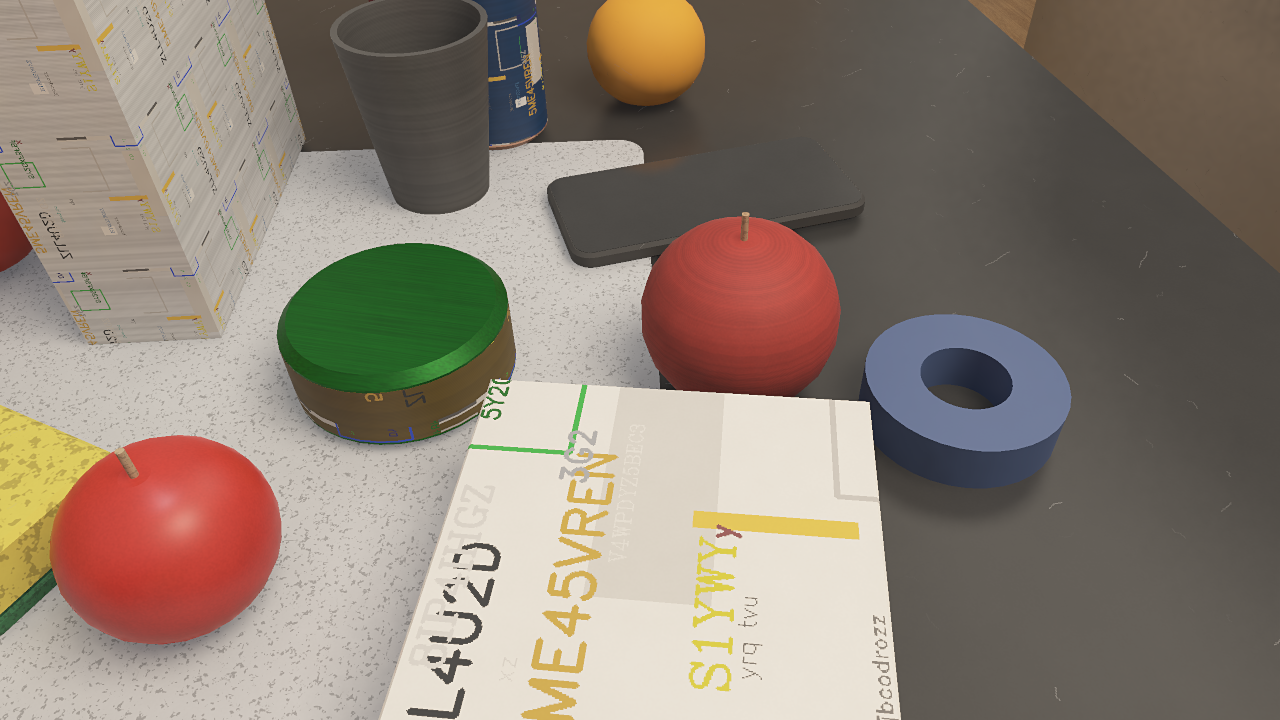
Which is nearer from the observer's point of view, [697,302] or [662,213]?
[697,302]

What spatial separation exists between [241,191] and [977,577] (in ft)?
1.119

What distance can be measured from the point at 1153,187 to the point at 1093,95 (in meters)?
0.352

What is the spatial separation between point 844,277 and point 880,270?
0.057 feet

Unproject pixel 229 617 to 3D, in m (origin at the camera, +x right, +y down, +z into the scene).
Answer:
(-0.119, 0.075, 0.269)

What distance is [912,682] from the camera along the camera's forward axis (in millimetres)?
267

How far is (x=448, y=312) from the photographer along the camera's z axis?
0.339m

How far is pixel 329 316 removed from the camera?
339mm

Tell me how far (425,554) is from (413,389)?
2.21 inches

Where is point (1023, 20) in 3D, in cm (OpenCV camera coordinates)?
(96.2, -85.2, 232.6)

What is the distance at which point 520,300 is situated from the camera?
399mm

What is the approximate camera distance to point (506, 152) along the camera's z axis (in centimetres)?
49.2

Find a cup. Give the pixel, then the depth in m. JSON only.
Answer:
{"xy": [422, 96], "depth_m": 0.401}

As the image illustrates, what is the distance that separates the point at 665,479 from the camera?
0.875 ft

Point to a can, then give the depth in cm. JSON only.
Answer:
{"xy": [397, 342], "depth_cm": 32.8}

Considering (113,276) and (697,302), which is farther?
(113,276)

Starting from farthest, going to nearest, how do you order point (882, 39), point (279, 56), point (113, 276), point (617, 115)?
1. point (882, 39)
2. point (617, 115)
3. point (279, 56)
4. point (113, 276)

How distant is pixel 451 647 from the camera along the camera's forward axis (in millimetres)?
229

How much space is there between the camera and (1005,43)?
1.898 feet
